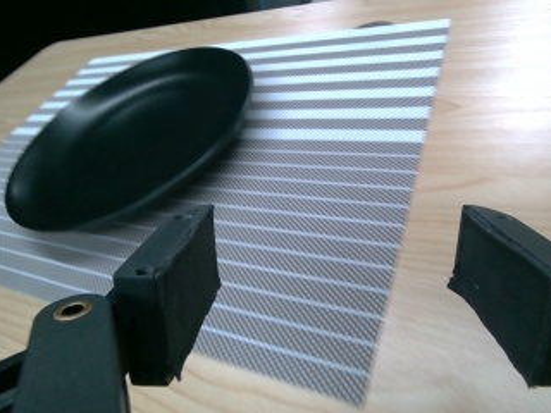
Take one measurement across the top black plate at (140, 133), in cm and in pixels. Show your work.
True span ≈ 20.9 cm
Edges: (9, 213), (248, 70)
Span in the image = √((248 - 9)² + (213 - 70)²) = 279 px
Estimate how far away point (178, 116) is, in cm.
32.5
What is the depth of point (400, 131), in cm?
24.1
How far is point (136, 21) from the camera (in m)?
1.332
